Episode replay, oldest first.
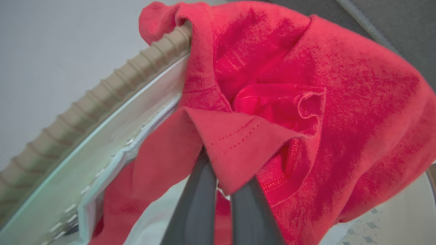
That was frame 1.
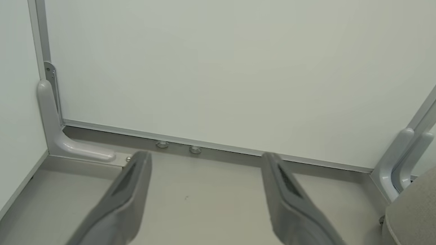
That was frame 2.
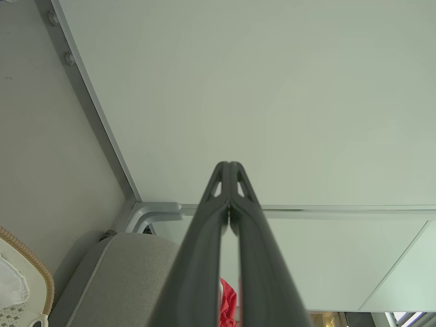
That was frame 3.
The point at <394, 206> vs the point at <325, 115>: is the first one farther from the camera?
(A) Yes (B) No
A

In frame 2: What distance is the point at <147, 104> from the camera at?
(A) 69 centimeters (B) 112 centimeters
A

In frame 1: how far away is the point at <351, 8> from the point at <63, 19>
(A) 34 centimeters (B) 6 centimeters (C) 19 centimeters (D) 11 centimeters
A

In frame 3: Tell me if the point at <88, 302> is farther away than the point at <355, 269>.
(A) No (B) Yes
A

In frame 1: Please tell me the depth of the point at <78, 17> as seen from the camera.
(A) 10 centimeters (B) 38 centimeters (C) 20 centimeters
C

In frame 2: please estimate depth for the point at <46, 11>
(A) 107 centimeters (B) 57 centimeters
B

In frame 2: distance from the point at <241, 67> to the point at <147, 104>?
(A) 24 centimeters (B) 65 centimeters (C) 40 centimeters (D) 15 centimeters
A

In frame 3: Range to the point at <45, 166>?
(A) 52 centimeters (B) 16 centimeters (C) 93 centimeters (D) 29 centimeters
A

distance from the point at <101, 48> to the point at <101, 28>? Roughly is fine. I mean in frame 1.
3 centimeters

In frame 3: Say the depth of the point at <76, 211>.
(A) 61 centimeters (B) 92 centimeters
A

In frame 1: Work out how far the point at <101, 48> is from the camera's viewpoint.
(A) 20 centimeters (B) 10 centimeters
A

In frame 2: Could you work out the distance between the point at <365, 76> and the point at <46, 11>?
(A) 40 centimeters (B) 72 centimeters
B

